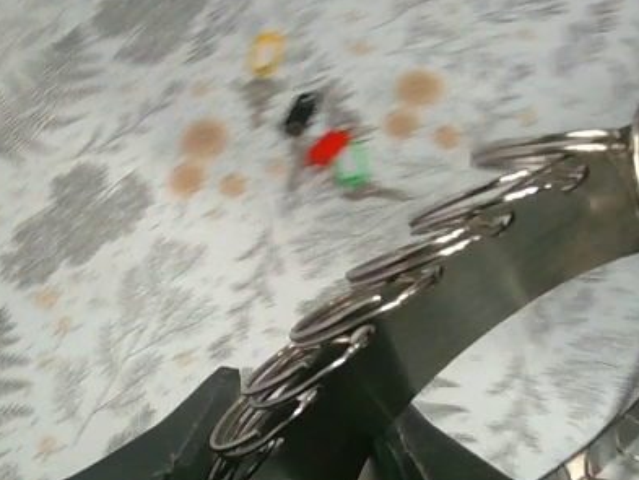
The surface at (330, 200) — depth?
49.2 centimetres

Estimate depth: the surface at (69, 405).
42.3 centimetres

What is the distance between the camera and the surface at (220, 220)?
49.0 centimetres

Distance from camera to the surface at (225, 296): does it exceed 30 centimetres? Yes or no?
Yes

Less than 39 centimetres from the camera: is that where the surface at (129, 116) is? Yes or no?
No

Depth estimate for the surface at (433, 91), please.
54.0 centimetres

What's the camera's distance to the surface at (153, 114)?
54.7 centimetres

